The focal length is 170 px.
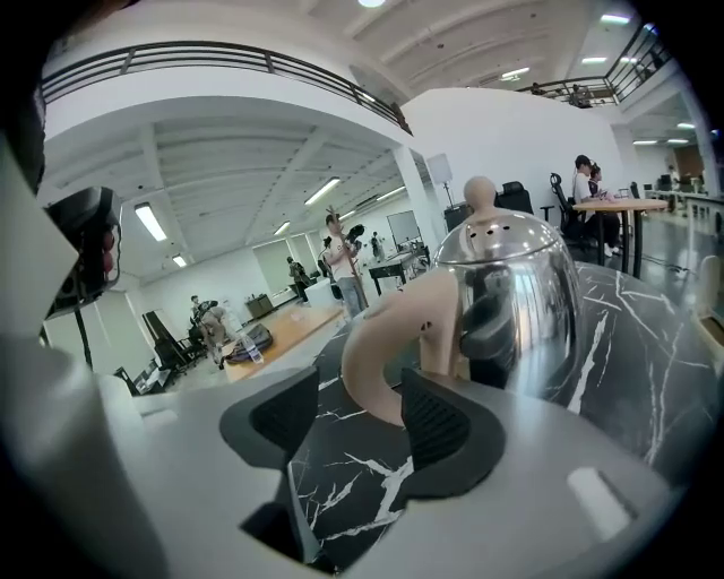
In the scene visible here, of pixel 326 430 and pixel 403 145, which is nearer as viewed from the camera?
pixel 326 430

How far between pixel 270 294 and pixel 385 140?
5838 mm

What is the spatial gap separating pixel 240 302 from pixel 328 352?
21.485ft

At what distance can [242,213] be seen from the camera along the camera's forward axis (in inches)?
128.05

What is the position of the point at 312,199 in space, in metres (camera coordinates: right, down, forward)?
(-1.076, -1.948, 3.531)

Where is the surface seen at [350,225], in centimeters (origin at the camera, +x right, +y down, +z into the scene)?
(-40.3, -231.8, 631.5)

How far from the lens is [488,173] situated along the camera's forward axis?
2314 millimetres

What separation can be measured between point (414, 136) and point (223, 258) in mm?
6716

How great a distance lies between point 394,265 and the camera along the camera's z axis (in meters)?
2.032

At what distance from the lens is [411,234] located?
15.623 ft

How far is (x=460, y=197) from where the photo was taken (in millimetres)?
2789

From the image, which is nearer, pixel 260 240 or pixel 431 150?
pixel 431 150

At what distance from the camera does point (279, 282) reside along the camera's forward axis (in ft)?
19.910

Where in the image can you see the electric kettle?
(516, 288)

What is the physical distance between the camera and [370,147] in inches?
103.59

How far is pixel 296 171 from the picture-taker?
7.767 ft

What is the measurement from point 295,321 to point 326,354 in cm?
129.6

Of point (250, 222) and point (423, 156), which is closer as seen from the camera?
point (423, 156)
